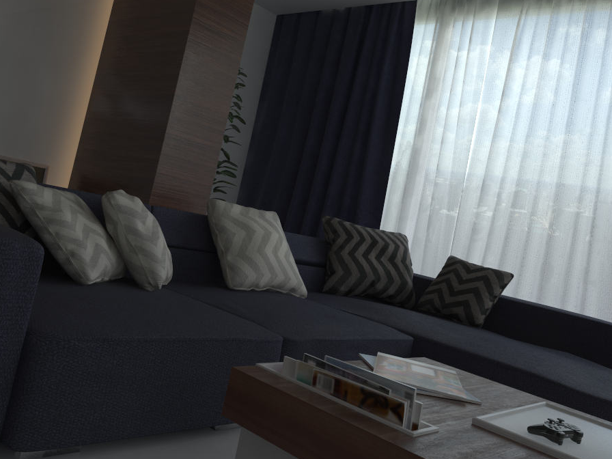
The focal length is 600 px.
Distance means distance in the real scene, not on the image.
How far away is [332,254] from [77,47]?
254cm

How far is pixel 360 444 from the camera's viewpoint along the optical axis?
1.06 meters

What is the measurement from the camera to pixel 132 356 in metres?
1.56

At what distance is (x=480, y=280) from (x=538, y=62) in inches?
67.7

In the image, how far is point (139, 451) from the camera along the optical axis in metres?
1.62

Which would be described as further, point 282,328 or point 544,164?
point 544,164

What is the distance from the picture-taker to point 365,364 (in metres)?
1.60

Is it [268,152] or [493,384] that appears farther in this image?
[268,152]

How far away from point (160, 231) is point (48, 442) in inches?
39.5

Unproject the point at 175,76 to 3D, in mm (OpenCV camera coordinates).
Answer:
(-817, -962, 3730)

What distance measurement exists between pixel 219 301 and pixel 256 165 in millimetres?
3278

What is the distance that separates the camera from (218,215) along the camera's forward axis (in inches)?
109

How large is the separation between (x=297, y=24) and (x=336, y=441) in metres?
4.92

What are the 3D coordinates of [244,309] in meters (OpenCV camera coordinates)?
(-0.23, 0.30, 2.30)

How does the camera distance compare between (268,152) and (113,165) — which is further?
(268,152)

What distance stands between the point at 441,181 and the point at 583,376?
212 cm

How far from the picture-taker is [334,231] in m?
3.54

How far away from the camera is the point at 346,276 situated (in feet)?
11.1

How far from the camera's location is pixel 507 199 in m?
4.04

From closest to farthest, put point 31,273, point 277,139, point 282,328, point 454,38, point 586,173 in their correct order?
point 31,273 < point 282,328 < point 586,173 < point 454,38 < point 277,139

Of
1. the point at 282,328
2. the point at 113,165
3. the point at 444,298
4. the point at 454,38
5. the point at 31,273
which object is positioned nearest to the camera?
the point at 31,273

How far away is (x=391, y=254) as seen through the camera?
139 inches

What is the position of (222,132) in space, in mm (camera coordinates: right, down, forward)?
(-565, -657, 4041)
